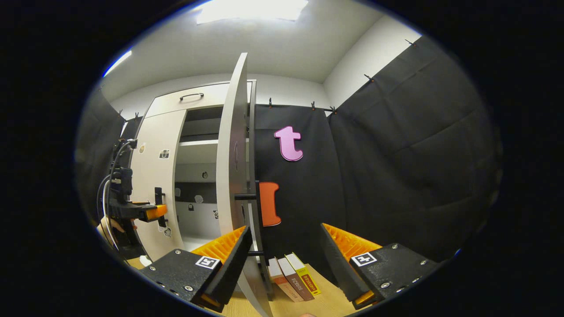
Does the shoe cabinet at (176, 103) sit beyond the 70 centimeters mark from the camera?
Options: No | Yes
No
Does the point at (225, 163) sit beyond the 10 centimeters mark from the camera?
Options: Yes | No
Yes
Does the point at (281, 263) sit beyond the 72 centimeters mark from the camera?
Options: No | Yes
No
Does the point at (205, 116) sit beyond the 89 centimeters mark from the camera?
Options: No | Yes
No
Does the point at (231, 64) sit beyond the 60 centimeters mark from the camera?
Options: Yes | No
Yes
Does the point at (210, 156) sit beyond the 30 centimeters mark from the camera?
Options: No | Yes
Yes
